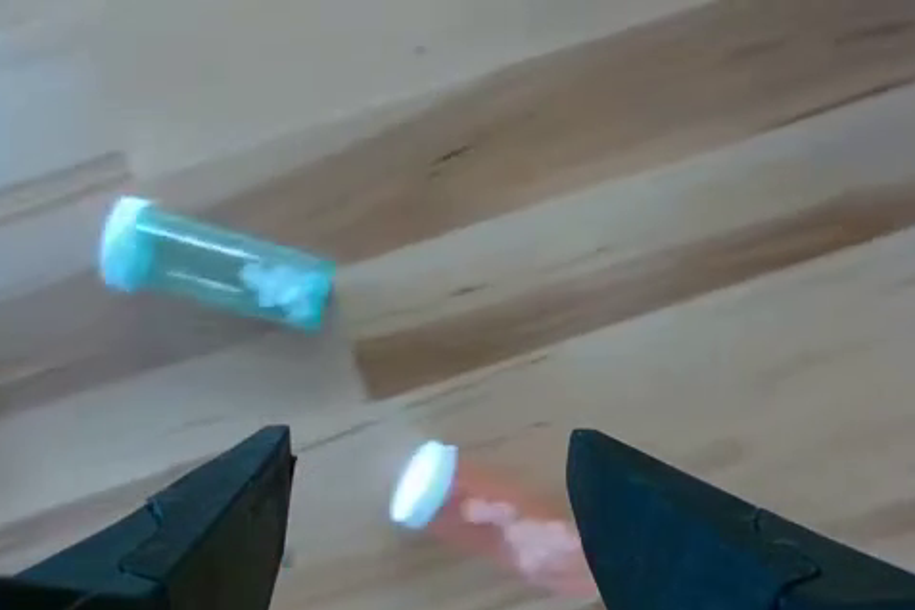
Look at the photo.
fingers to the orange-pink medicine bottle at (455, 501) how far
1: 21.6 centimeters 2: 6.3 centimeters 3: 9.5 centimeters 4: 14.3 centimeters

3

